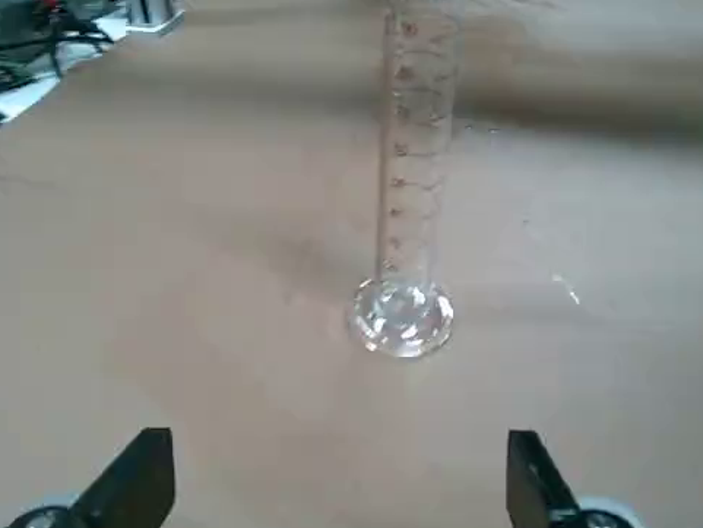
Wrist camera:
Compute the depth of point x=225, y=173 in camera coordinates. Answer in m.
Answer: It's about 0.443 m away.
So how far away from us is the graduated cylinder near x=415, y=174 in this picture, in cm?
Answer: The graduated cylinder near x=415, y=174 sits about 24.3 cm away.
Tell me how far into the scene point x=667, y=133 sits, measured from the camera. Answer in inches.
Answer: I'd say 19.6 in.
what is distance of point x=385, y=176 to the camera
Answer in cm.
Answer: About 25.1 cm from the camera.
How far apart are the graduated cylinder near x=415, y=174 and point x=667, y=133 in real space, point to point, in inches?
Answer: ~14.6 in
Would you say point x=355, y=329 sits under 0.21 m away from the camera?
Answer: no
